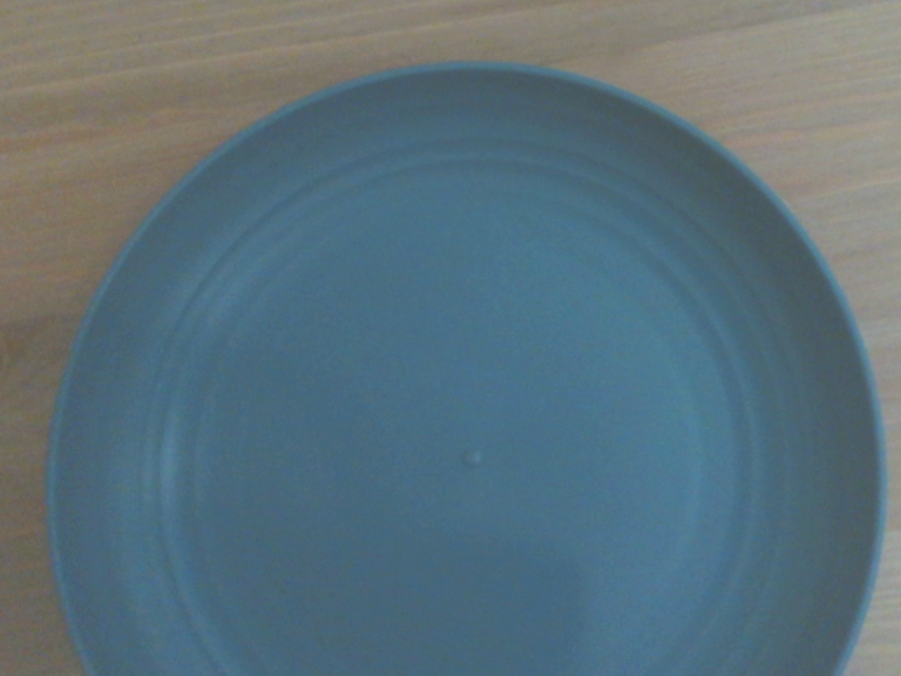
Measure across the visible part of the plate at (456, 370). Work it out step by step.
Real span ≈ 20.7 cm
Edge pixels: (67, 370), (868, 370)
Span in pixels = 868 − 67 = 801 px
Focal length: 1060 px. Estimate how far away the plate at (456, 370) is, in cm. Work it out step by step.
Depth = focal length × real span / span in pixels = 1060 × 20.7 / 801 = 27.4 cm
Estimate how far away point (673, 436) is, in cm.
28.3
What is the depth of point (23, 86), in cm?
29.7
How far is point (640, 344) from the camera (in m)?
0.288
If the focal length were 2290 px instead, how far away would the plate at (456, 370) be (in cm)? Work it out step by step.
Depth = focal length × real span / span in pixels = 2290 × 20.7 / 801 = 59.2 cm
